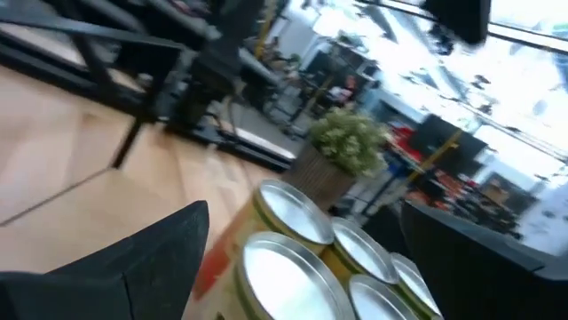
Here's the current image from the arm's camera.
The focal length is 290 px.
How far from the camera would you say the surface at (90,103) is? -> About 43.2 cm from the camera.
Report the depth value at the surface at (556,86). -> It's 310.8 cm away.
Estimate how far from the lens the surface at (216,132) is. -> Looks like 59.7 cm.
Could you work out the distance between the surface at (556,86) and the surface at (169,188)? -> Roughly 425.6 cm.
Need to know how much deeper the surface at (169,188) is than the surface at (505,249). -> Something like 31.6 cm.
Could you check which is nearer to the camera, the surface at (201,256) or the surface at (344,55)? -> Going with the surface at (201,256).
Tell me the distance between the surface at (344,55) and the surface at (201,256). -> Best guess: 471.8 cm.
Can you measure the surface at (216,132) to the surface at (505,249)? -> It's about 56.8 cm.
